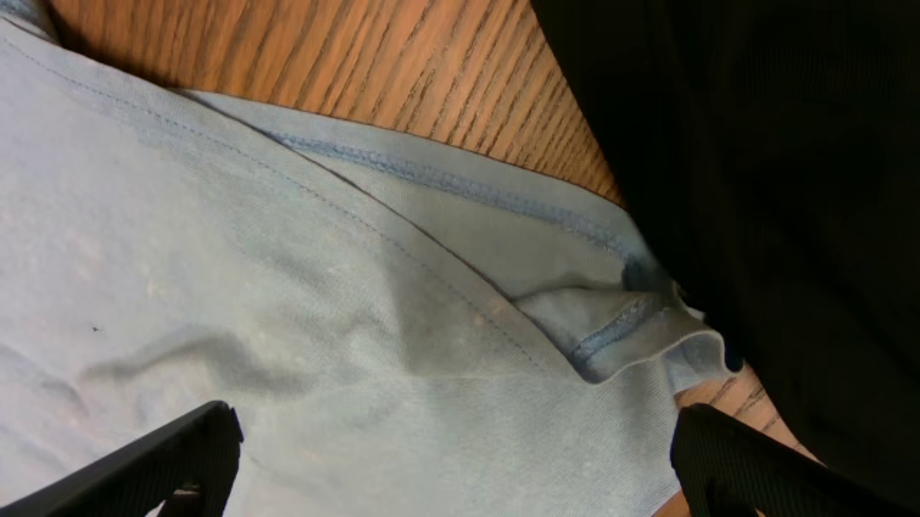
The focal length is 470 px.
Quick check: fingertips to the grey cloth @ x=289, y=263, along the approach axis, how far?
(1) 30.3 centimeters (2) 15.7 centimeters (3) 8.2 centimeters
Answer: 3
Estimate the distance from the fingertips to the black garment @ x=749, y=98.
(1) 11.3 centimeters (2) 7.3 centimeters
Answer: 1
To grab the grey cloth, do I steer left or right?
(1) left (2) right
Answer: 1
